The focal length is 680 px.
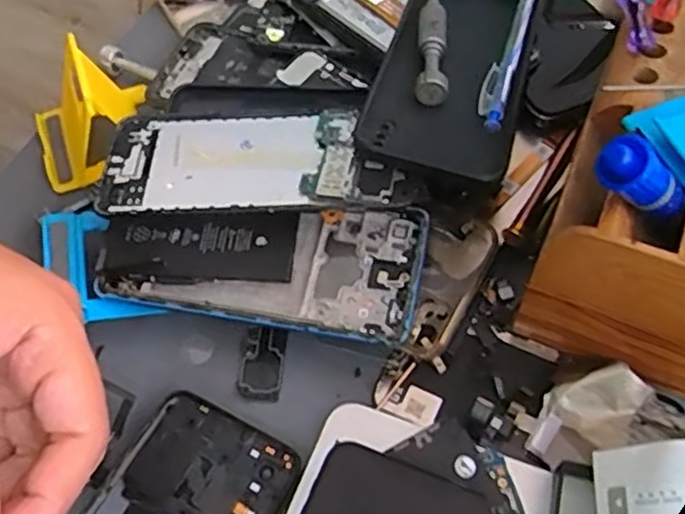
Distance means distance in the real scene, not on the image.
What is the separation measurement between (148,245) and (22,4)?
5.254 ft

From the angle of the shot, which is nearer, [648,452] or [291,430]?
[648,452]

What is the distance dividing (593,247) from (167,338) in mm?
213

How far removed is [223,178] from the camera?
1.153ft

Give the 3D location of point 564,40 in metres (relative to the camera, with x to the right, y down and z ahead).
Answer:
(0.147, -0.143, 0.450)

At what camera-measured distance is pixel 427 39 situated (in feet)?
1.263

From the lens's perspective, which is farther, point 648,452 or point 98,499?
point 98,499

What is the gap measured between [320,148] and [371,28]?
11.0cm

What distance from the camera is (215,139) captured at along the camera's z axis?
0.374 metres

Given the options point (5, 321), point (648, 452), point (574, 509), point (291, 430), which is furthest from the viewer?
point (291, 430)

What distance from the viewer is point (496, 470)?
303 millimetres

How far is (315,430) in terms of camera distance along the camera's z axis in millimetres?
337

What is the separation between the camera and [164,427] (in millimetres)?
328

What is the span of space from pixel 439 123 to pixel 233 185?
4.56 inches

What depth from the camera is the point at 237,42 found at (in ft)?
1.473

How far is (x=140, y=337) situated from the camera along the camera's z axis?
353 millimetres

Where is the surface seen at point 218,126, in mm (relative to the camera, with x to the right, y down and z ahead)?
(-69, -72, 379)

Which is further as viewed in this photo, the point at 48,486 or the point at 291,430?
the point at 291,430

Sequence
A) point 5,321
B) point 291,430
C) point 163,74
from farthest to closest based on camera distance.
point 163,74 → point 291,430 → point 5,321

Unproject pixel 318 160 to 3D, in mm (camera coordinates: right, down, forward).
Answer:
(-12, -50, 357)

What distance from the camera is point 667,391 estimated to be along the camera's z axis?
327 mm

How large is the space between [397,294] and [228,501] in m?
0.124

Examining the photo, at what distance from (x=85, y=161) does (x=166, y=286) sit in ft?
0.387
